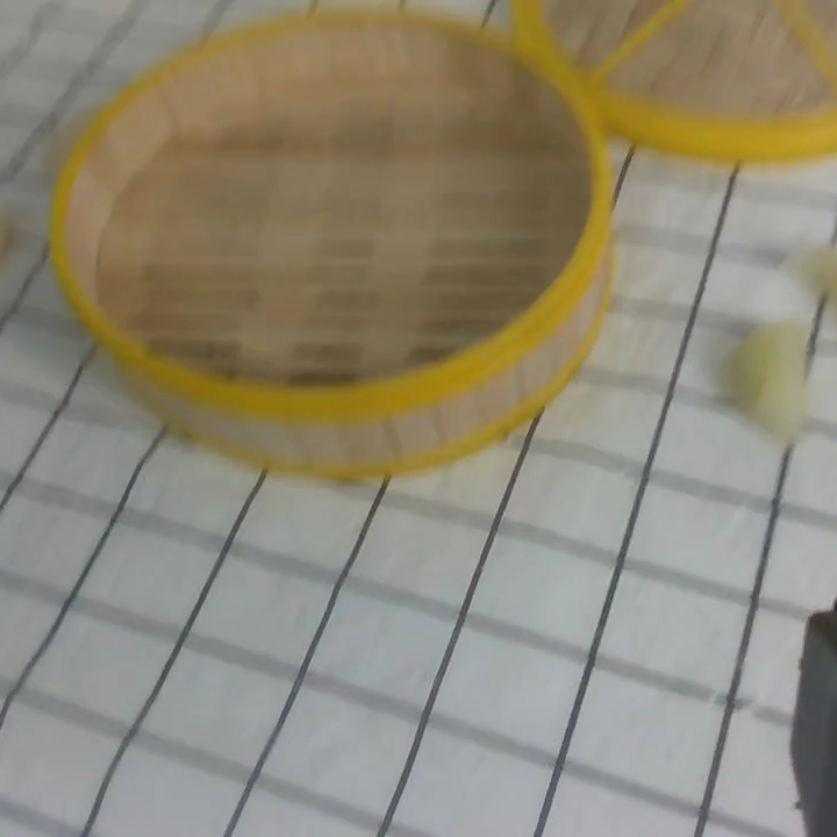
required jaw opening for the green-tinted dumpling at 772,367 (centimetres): 3.4
